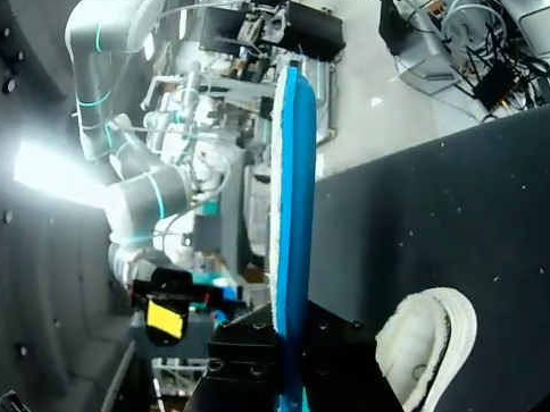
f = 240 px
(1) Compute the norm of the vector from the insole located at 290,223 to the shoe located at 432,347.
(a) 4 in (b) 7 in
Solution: b
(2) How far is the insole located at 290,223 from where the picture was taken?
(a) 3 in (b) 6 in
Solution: a
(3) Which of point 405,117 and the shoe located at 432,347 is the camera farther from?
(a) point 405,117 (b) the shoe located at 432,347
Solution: a
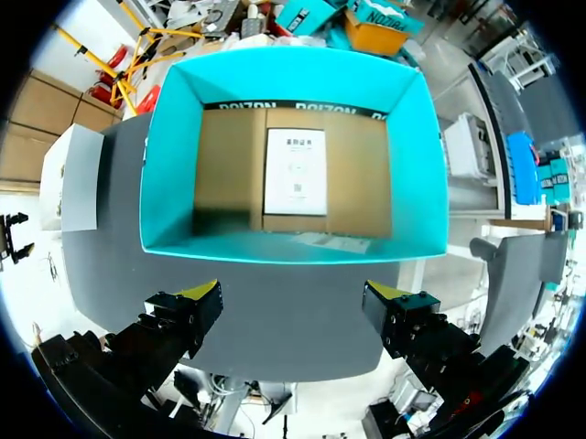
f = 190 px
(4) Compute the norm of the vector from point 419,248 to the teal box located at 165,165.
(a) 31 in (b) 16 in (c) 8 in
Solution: b
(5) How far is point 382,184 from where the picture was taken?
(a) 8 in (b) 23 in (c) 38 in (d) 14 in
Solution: d
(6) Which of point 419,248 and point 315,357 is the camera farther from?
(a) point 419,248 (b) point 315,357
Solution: b
